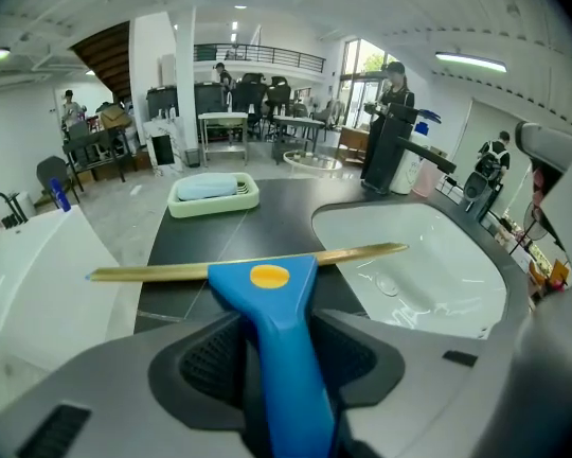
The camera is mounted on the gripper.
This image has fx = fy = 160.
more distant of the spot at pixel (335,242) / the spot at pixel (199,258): The spot at pixel (335,242).
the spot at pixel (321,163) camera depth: 1726 mm.
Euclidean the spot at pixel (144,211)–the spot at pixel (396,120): 2123 mm.
